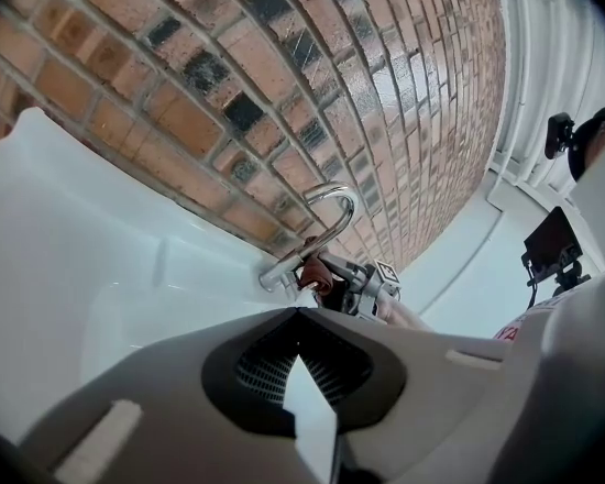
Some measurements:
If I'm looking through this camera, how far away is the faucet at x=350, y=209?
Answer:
The faucet at x=350, y=209 sits about 28.2 cm away.
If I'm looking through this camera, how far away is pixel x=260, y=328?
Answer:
Pixel x=260, y=328 sits about 8.0 cm away.
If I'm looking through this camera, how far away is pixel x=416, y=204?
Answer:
Pixel x=416, y=204 sits about 60.0 cm away.
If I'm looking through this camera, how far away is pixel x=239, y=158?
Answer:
Pixel x=239, y=158 sits about 21.7 cm away.
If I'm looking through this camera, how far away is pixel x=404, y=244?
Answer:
Pixel x=404, y=244 sits about 88.1 cm away.
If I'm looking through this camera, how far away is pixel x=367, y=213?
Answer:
Pixel x=367, y=213 sits about 47.5 cm away.
